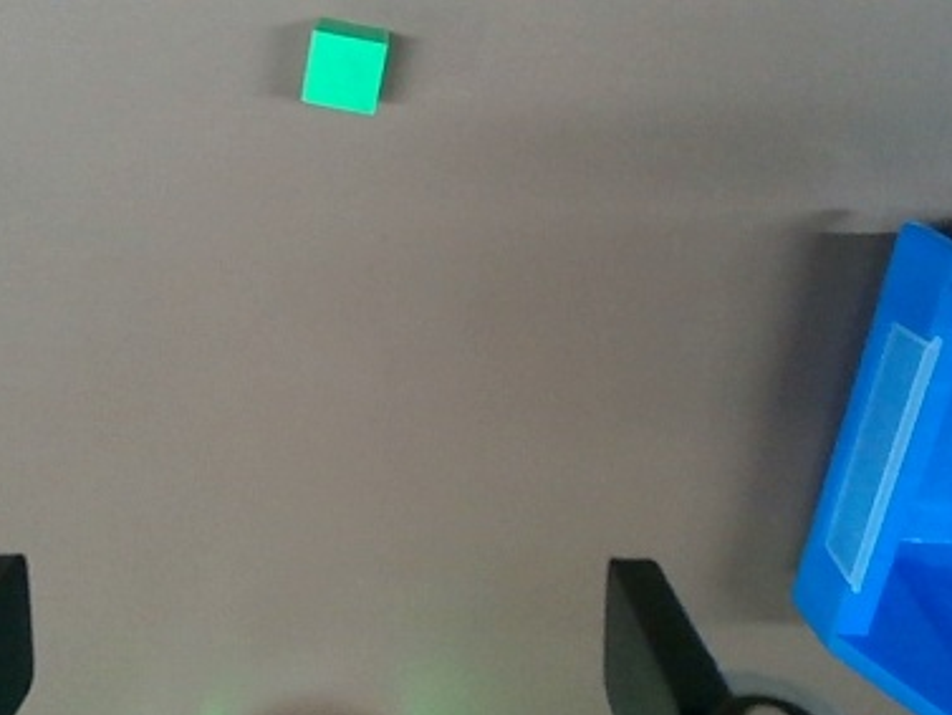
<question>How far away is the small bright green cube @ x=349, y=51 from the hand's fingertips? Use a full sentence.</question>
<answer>From the fingertips, the distance to the small bright green cube @ x=349, y=51 comes to 32.9 centimetres.</answer>
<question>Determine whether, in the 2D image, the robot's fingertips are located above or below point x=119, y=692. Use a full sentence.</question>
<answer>The robot's fingertips appear above point x=119, y=692 in the 2D image.</answer>
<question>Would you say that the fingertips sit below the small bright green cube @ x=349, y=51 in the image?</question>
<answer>Yes.</answer>
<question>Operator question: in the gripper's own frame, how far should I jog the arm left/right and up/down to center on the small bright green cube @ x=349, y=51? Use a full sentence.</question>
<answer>Move the gripper 0.5 centimetres to the left and 12.9 centimetres up.</answer>
